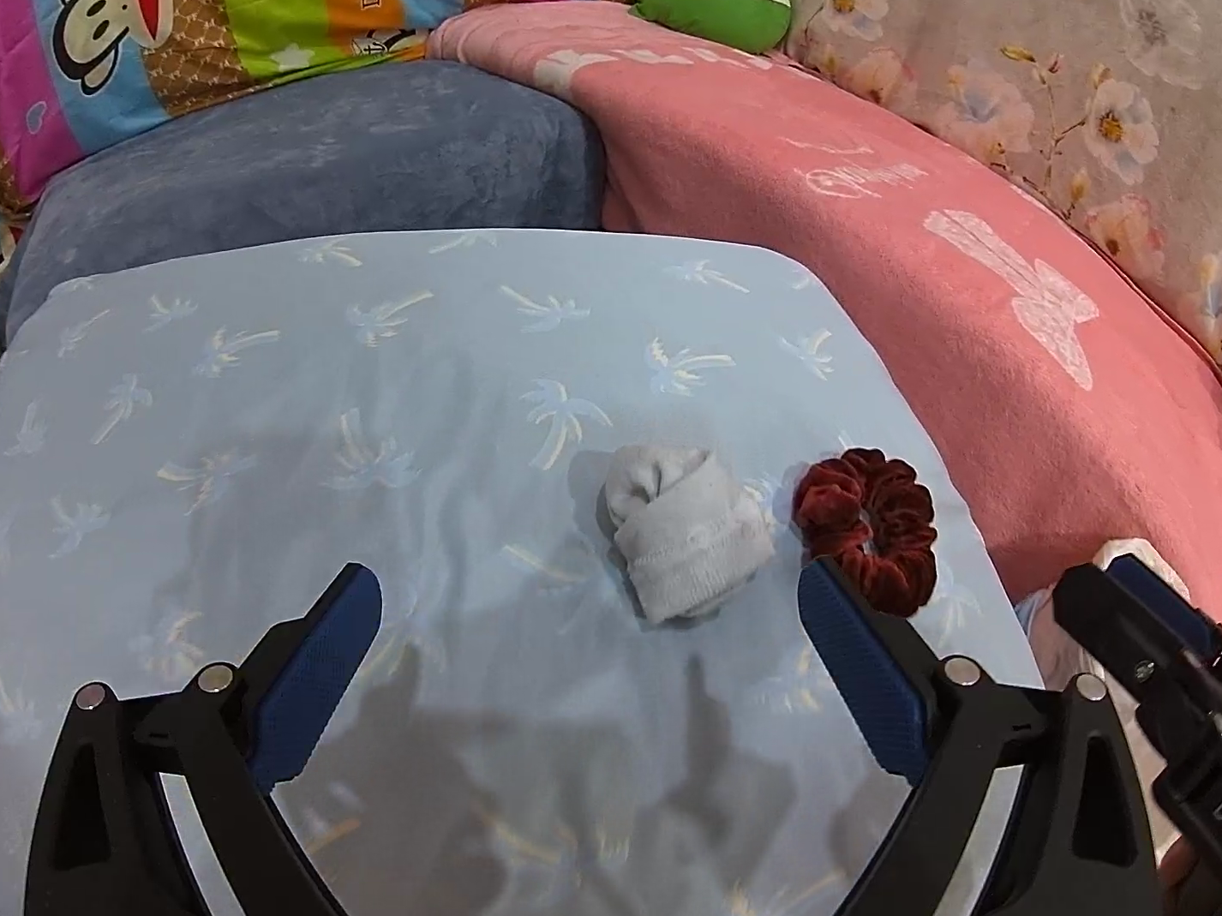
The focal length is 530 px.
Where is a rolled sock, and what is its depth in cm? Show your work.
Location: (684, 535)
Edges: (657, 445), (722, 600)
Size in the image = sqrt((722 - 657)^2 + (600 - 445)^2) = 168 px
Real size ≈ 6.0 cm
Distance from the camera = focal length * real size / size in the image = 530 * 6.0 / 168 = 18.9 cm
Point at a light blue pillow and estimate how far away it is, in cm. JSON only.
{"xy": [236, 454], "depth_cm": 20.6}
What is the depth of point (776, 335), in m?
0.315
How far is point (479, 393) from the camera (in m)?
0.249
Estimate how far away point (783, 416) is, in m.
0.271
